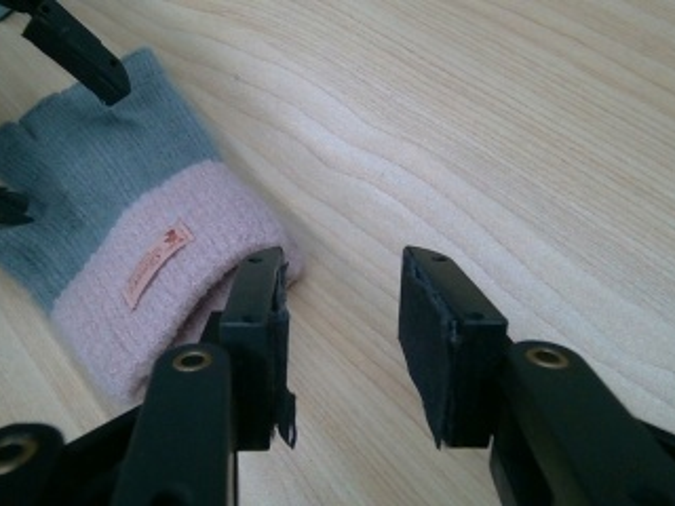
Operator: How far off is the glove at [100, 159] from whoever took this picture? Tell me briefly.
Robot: The glove at [100, 159] sits about 7.7 inches away.
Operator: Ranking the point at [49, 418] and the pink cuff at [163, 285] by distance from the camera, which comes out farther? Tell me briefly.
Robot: The point at [49, 418] is the more distant one.
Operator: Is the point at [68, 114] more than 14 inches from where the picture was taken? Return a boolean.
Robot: false
